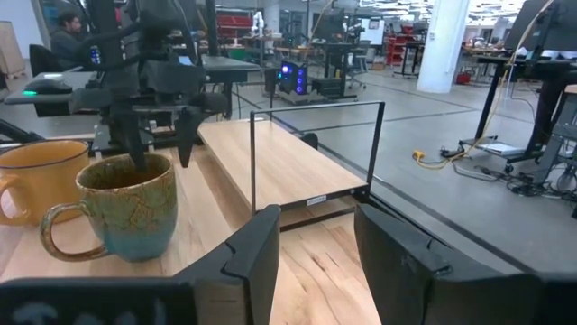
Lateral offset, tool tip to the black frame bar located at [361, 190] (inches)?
4.3 in right.
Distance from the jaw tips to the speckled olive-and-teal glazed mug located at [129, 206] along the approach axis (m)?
Around 0.178 m.
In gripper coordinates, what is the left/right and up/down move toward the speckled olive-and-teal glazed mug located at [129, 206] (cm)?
18.1 cm left; 9.5 cm down.
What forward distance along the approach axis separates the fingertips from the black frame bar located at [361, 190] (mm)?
Around 344 mm.
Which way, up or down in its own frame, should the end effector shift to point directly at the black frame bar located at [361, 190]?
Down.
